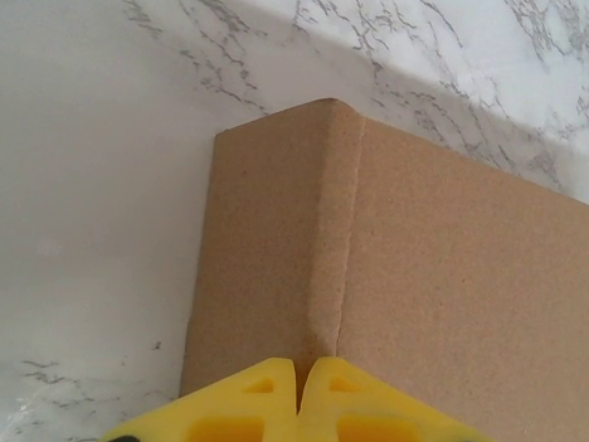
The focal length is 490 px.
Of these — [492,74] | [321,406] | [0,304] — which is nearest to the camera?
[321,406]

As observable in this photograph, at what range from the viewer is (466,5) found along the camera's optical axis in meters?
0.22

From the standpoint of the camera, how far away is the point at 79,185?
0.11 m

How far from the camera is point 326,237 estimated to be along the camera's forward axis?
96 mm

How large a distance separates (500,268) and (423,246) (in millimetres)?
32

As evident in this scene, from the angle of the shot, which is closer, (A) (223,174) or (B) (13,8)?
(B) (13,8)

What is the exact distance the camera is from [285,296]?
10.0 cm

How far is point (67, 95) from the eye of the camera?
10.8cm

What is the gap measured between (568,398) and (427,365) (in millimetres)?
70

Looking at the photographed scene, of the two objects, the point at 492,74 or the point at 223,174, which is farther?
the point at 492,74

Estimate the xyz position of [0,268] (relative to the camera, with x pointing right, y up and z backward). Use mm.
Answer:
(-60, -10, -100)

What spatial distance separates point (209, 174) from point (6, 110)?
5.0 centimetres

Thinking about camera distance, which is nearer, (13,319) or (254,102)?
(13,319)

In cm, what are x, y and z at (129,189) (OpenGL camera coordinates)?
(-4.0, 0.7, -11.8)

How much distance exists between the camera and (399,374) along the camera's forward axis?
10.8cm

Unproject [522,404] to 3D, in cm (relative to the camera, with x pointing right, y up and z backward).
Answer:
(6.4, -5.2, -13.6)

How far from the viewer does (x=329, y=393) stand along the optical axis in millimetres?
77

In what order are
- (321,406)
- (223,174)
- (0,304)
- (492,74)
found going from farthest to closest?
1. (492,74)
2. (223,174)
3. (0,304)
4. (321,406)

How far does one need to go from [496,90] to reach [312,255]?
190mm

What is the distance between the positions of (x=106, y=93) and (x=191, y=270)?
0.158 ft

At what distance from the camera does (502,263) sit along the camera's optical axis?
5.16 inches

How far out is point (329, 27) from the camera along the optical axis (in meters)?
0.16
